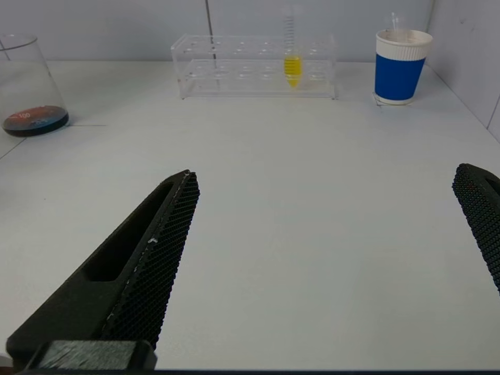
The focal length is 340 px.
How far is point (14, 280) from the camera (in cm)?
25.3
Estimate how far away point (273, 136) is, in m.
0.427
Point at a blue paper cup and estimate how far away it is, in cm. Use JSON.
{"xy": [402, 45], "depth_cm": 44.1}
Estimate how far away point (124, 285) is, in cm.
7.5
